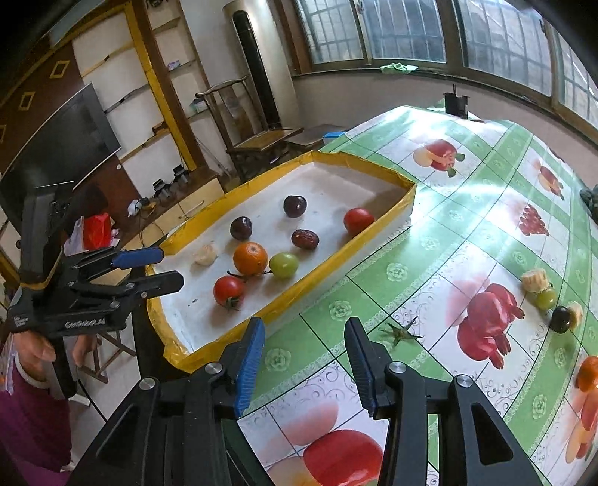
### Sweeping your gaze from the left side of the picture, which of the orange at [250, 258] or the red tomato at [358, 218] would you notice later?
the red tomato

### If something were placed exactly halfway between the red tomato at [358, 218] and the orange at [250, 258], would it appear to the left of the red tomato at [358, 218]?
yes

